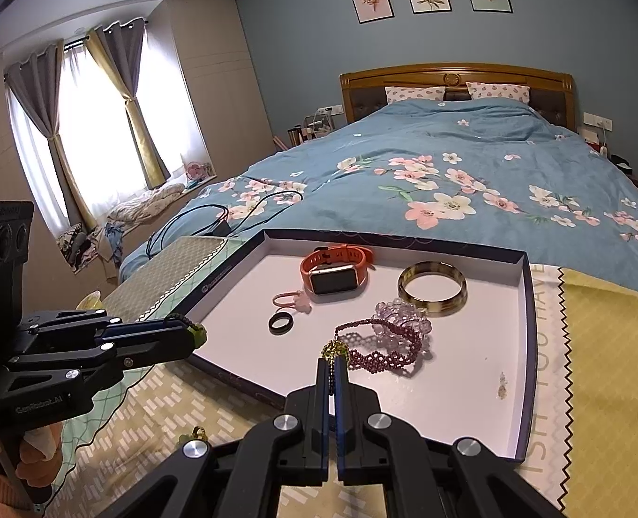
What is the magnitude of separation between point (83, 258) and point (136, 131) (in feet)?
3.86

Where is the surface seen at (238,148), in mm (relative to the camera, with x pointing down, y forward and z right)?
(-1061, 2511, -756)

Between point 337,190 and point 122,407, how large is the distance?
562 millimetres

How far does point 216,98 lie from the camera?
2195 mm

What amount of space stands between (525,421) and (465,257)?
0.16m

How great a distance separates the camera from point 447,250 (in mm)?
248

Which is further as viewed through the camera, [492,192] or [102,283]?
[102,283]

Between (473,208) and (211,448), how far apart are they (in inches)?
21.83

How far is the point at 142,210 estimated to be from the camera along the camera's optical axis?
1.87 metres

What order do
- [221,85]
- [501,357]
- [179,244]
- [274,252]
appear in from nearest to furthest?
[501,357] < [274,252] < [179,244] < [221,85]

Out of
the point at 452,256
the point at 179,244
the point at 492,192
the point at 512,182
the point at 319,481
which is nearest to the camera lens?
the point at 319,481

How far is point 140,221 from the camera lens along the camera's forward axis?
1.84 m

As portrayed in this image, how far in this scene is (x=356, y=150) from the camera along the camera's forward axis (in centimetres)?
95.0

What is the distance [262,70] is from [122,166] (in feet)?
5.24

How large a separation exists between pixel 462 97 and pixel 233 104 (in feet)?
6.41

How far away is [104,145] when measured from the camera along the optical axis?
1.78m

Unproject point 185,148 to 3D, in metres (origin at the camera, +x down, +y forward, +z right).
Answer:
(-1.083, 2.386, -1.256)

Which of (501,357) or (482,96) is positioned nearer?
(501,357)

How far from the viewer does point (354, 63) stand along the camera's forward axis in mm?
1975

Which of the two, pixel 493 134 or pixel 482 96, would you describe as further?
pixel 482 96

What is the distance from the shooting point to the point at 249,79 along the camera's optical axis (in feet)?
7.99

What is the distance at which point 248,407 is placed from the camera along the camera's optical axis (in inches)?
7.16

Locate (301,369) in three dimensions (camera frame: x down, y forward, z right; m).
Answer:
(0.081, 0.201, -0.013)
